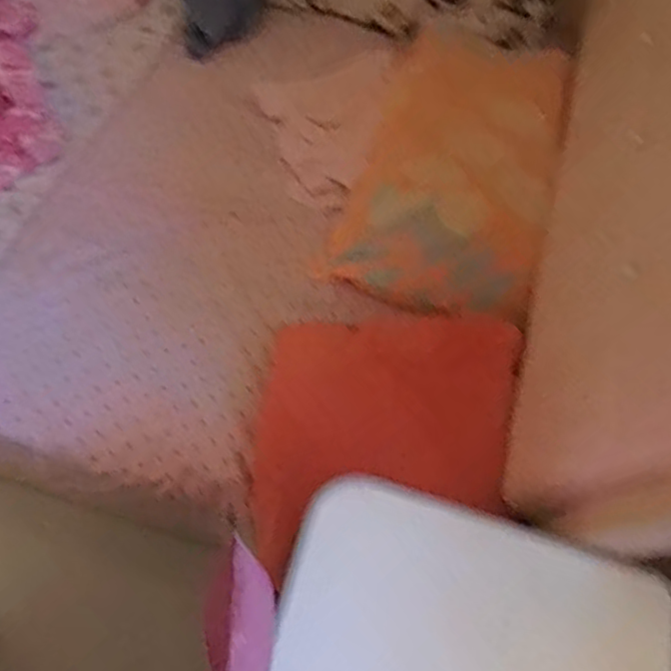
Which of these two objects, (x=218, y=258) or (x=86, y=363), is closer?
(x=86, y=363)

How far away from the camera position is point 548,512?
2.543ft

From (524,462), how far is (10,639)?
122.4 centimetres

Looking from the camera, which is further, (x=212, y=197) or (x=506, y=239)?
(x=212, y=197)

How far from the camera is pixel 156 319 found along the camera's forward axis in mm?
997

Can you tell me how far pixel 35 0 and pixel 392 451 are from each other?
1010mm

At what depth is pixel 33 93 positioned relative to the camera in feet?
3.785

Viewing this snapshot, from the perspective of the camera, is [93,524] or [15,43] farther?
[93,524]

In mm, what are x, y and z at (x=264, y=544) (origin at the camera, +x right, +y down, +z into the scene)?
(-91, 267, 877)

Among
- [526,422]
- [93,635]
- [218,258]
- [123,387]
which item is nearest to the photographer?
[526,422]

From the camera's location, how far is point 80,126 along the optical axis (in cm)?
115.6

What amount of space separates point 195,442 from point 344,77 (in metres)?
0.764

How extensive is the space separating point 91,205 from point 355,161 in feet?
1.467

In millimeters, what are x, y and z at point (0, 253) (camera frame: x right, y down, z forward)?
(-499, -123, 1022)

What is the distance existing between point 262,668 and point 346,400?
0.396m

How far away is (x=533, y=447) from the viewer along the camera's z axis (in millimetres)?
831

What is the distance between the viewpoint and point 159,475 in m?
0.930

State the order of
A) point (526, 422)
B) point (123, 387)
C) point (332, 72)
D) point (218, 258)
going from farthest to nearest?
point (332, 72)
point (218, 258)
point (123, 387)
point (526, 422)

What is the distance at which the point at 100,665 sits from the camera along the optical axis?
1.492 meters

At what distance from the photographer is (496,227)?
1046 mm

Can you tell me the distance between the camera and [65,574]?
1524 mm

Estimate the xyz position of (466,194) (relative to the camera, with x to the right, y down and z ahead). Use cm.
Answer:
(21.1, -22.7, 110.4)

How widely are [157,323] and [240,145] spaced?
15.03 inches
